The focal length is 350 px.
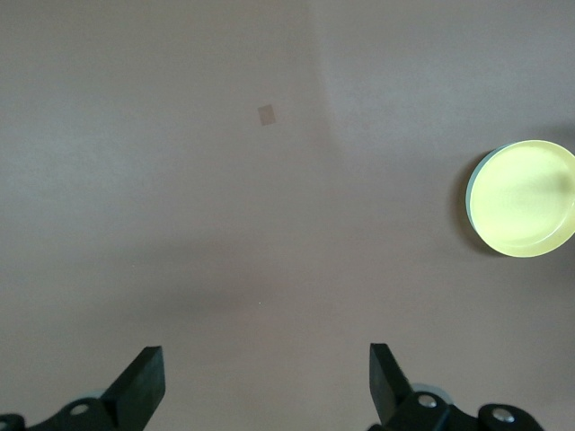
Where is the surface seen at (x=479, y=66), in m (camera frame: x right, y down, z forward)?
(0.301, -0.244, 0.550)

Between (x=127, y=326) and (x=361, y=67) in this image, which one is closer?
(x=361, y=67)

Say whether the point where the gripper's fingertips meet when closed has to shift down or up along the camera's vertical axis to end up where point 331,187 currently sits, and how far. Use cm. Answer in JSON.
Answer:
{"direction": "up", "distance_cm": 11.6}

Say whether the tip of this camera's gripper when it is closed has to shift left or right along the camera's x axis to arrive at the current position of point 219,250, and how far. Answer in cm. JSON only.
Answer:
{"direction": "left", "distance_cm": 11.0}

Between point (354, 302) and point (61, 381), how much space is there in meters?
0.55

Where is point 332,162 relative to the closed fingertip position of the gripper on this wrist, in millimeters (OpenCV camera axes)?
(80, -155, 409)

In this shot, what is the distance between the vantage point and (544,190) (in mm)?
574

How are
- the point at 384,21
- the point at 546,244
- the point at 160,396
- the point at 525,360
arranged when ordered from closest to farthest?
the point at 160,396 → the point at 384,21 → the point at 546,244 → the point at 525,360

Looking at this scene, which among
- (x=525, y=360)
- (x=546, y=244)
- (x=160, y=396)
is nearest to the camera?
(x=160, y=396)

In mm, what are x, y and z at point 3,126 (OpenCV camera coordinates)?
(-473, -154, 569)

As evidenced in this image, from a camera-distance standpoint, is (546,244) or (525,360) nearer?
(546,244)

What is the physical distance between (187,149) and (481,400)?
0.69 m

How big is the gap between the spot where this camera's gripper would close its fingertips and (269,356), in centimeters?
49.5

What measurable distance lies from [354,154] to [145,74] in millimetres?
362

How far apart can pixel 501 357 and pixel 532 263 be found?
178mm

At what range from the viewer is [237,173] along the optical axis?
0.58 m

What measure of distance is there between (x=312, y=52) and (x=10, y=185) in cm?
54.9

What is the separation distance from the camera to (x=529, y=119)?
0.56 metres

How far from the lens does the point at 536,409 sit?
632 millimetres

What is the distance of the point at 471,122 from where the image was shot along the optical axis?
56.3 cm

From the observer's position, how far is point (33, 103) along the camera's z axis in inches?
22.21

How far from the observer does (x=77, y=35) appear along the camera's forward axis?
54.9cm

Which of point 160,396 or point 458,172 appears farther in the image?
point 458,172

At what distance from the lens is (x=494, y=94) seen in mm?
556

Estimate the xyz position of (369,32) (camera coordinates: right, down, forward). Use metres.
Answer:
(0.125, -0.294, 0.544)

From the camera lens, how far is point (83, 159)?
1.890ft

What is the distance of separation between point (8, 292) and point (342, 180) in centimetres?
61.7
